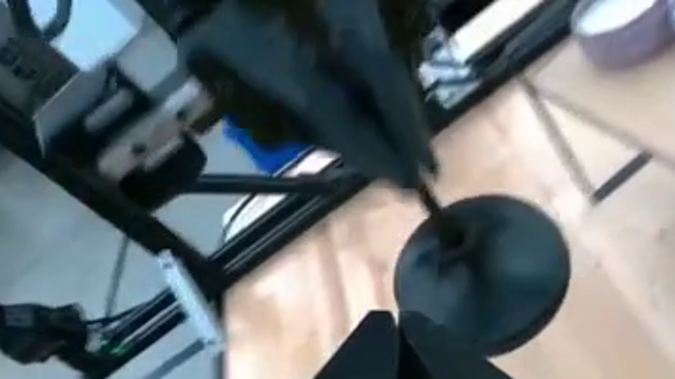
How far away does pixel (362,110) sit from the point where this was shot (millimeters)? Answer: 172 mm.
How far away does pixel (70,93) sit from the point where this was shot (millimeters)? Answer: 199 mm.
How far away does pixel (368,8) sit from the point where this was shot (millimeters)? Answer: 180 mm.
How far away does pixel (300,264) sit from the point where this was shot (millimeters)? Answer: 781 mm.
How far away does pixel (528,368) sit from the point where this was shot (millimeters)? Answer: 477 mm.
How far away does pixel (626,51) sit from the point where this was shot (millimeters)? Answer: 399 mm.
